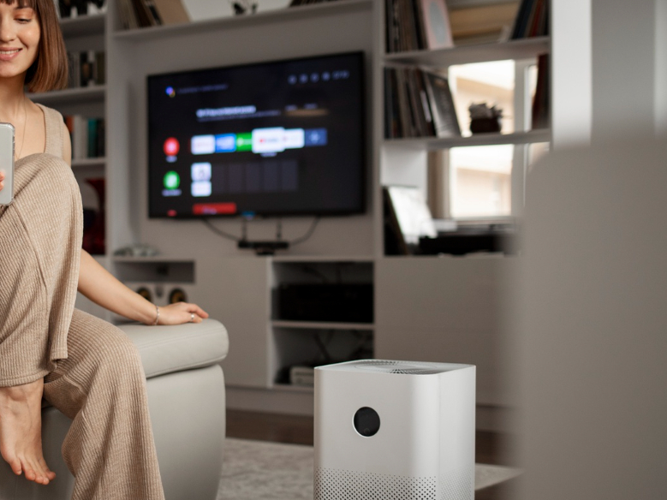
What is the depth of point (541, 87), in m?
3.92
